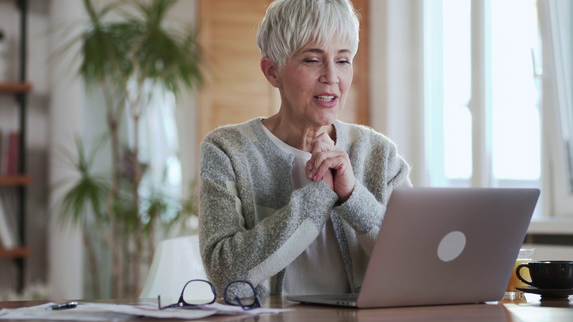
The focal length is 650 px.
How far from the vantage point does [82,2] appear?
391 cm

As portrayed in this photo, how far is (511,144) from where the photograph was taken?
299cm

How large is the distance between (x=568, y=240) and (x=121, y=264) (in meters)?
2.62

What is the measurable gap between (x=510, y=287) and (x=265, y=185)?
0.62m

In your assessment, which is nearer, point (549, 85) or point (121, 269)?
point (549, 85)

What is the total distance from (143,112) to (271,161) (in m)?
2.48

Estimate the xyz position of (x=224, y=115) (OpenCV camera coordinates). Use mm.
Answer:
(-398, -293, 4148)

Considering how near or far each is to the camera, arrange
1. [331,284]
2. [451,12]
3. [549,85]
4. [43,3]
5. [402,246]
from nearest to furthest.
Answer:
[402,246] < [331,284] < [549,85] < [451,12] < [43,3]

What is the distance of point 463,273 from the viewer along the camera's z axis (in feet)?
3.81

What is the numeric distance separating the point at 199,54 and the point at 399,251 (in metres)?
2.95

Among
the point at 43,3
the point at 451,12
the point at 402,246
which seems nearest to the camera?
the point at 402,246

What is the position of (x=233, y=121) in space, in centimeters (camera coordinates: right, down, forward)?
(-33, -25, 412)

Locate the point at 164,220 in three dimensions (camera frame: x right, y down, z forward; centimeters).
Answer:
(-69, 33, 367)

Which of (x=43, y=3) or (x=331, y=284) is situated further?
(x=43, y=3)

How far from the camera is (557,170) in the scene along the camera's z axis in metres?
2.68

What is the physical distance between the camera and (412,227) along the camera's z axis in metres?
1.07

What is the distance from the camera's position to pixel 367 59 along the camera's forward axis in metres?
3.64

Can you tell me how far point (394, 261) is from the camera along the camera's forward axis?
1084 mm

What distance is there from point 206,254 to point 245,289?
12 cm

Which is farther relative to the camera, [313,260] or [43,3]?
[43,3]

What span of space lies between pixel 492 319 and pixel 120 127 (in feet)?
11.4

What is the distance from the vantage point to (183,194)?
4.20 m

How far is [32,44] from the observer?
13.3ft
